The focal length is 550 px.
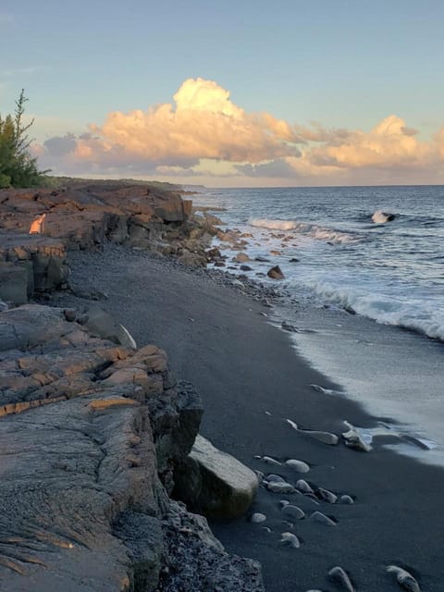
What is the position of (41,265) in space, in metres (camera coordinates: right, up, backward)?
(-2.89, 0.49, -8.83)

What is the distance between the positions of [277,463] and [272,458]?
0.12 metres

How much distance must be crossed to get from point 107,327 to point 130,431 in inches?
109

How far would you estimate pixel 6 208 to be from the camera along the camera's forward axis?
15195 millimetres

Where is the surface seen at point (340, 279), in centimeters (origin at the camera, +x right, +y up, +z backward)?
(356, 48, -1655)

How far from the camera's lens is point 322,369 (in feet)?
27.2

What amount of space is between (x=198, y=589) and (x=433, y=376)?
6.24m

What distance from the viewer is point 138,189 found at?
2236 cm

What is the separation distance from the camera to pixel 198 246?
21734mm

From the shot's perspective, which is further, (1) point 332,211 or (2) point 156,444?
(1) point 332,211

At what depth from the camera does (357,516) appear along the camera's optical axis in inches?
170

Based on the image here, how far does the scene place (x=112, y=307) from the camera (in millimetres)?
9023

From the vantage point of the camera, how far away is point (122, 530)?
91.1 inches

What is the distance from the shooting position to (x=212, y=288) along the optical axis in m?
13.5

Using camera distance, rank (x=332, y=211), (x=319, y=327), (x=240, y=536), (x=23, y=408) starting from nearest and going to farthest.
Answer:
(x=23, y=408)
(x=240, y=536)
(x=319, y=327)
(x=332, y=211)

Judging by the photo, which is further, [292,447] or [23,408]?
[292,447]

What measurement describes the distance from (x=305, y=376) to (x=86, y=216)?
9.40m

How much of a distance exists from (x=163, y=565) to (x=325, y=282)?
45.4 ft

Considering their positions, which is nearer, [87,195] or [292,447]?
[292,447]

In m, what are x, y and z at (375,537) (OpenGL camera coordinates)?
(1.11, -1.76, -4.02)

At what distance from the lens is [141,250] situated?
1645 centimetres

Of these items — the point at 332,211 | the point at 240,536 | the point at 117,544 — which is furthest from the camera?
the point at 332,211

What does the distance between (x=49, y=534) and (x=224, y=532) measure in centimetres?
202
